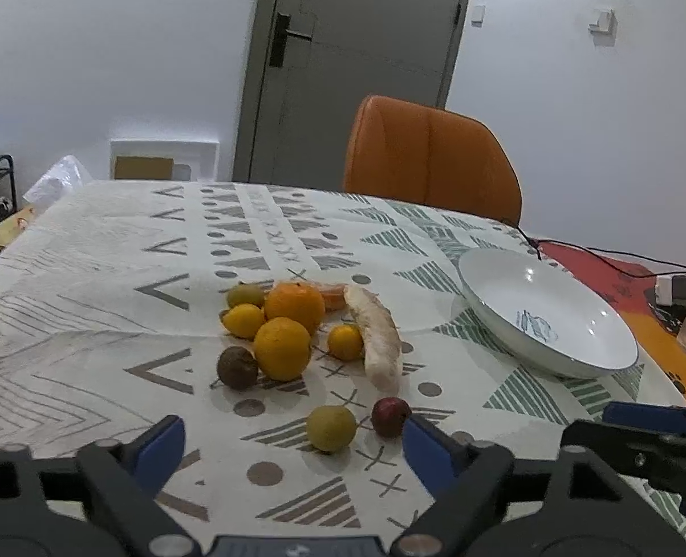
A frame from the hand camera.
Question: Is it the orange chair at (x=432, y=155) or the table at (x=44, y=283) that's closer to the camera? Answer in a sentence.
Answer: Of the orange chair at (x=432, y=155) and the table at (x=44, y=283), the camera is closer to the table.

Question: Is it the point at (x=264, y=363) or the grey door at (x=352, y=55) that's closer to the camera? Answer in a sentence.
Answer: Of the point at (x=264, y=363) and the grey door at (x=352, y=55), the camera is closer to the point at (x=264, y=363).

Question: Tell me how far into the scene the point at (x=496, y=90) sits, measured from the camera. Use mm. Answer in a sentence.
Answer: The distance between the lens and the point at (x=496, y=90) is 1443 millimeters.

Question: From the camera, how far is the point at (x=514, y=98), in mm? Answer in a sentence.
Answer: In camera coordinates, the point at (x=514, y=98) has a depth of 1356 millimeters.

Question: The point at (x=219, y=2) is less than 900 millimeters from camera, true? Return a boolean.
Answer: false

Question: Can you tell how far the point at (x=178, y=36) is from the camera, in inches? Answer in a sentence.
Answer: In this image, the depth of the point at (x=178, y=36) is roughly 53.7 inches.

